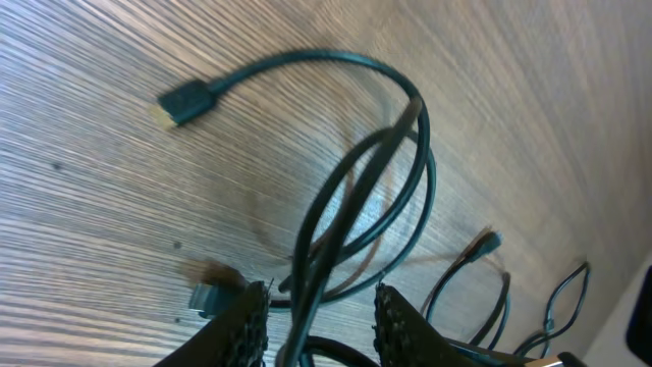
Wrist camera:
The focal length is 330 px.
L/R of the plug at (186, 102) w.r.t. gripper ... left
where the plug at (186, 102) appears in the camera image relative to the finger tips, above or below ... above
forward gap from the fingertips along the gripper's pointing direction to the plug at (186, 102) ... 7.5 centimetres
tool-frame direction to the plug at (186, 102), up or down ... up
